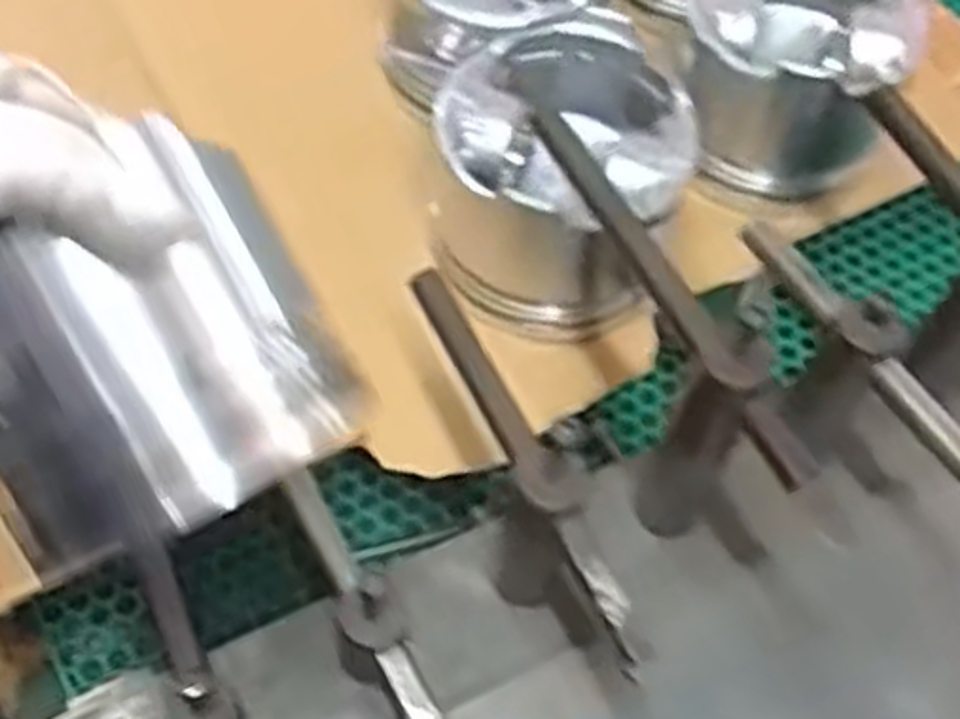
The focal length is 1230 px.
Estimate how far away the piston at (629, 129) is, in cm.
51.5
